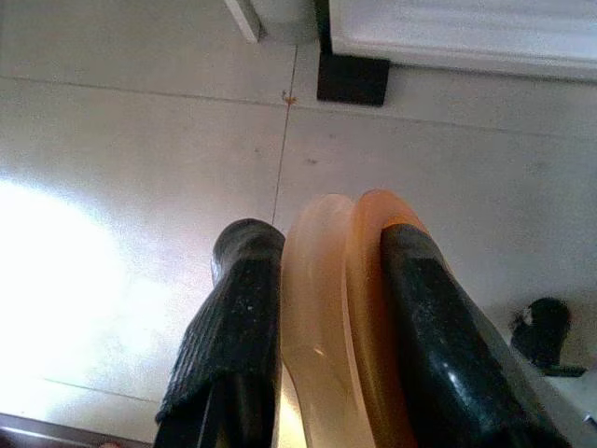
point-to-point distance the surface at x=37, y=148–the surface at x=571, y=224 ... 99.5 cm.
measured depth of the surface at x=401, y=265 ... 7.2 cm.
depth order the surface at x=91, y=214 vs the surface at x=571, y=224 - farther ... The surface at x=91, y=214.
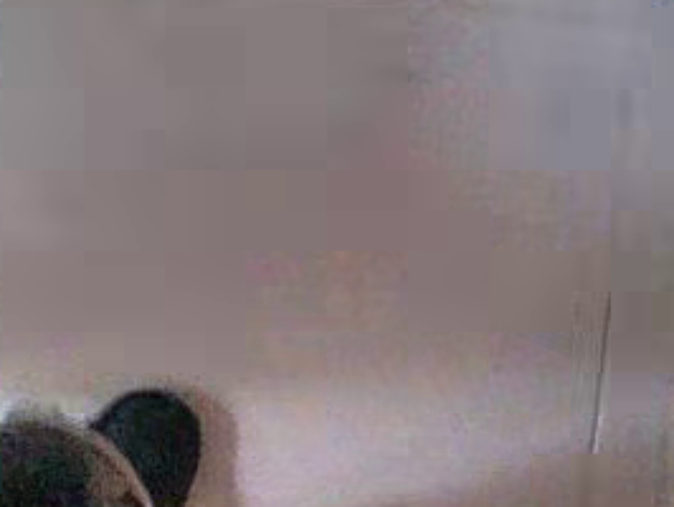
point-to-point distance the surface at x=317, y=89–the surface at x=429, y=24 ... 8.0 cm.
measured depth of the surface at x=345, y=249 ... 63.8 cm.
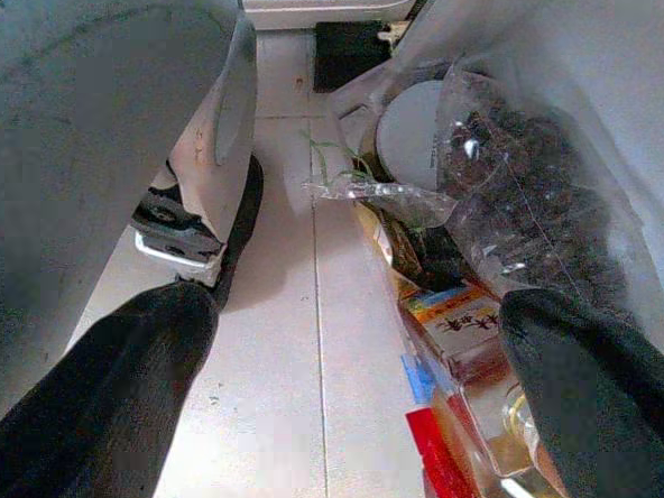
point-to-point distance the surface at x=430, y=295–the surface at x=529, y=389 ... 29.3 cm.
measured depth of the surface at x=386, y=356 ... 57.1 cm.
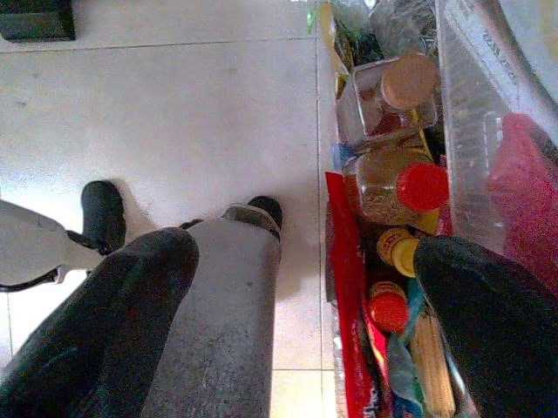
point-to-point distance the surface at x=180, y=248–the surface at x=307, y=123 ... 55.2 cm.
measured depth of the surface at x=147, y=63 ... 61.9 cm.
